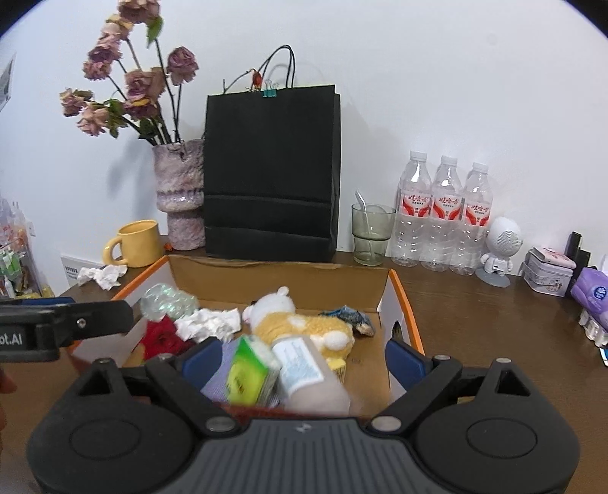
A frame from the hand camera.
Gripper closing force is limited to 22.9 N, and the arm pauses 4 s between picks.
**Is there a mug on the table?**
Yes, a yellow mug stands near the vase.

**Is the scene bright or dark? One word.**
Bright

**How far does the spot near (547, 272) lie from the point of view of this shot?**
42.8 cm

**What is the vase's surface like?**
Rough and mottled, pinkish-grey

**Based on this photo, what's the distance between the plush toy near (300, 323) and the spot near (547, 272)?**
53.5 cm

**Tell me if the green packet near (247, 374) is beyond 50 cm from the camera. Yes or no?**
No

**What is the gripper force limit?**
The gripper closing force is limited to 22.9 N.

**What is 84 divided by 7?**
It's 12

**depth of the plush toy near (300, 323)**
27.9 cm

